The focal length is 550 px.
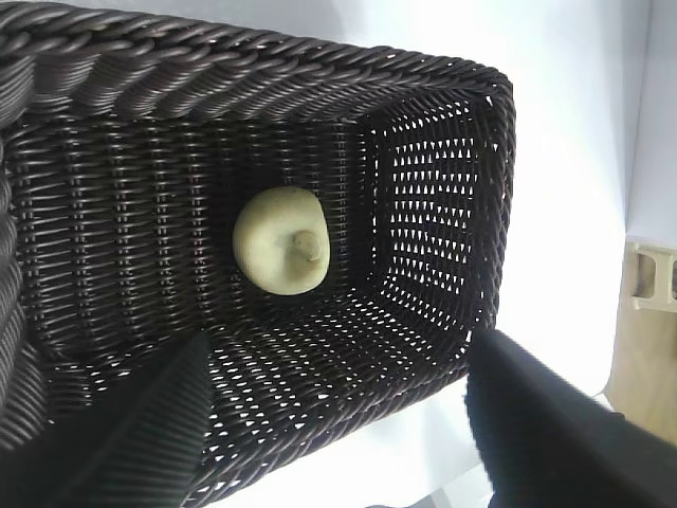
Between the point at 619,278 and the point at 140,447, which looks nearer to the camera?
the point at 140,447

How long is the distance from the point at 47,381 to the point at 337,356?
0.142 meters

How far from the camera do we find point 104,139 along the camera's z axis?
260mm

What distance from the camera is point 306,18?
0.332m

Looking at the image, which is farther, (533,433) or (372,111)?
(372,111)

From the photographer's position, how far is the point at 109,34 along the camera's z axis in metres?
0.170

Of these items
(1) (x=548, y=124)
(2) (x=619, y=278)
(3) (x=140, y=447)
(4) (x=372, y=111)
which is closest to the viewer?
(3) (x=140, y=447)

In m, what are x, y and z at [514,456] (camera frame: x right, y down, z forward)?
(0.032, 0.040, 0.103)

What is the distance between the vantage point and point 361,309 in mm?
356

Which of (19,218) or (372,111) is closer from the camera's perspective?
(19,218)

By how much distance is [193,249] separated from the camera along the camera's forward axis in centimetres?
29.8

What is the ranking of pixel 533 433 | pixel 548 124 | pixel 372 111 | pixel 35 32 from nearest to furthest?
pixel 533 433 < pixel 35 32 < pixel 372 111 < pixel 548 124

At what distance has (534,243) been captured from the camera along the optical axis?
54.3 centimetres

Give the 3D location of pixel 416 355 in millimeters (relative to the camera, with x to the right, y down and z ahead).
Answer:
(41, 66, 314)

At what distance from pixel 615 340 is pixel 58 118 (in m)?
0.685

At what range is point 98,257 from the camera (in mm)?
269

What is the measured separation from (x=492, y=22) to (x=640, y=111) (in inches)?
11.70

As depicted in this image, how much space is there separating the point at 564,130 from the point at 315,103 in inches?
13.81

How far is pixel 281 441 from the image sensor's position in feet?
0.780

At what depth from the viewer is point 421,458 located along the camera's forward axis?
1.592ft

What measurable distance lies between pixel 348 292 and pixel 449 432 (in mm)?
214

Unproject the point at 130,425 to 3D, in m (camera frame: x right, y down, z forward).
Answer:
(-0.029, 0.025, 0.073)

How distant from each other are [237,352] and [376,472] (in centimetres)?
21.7
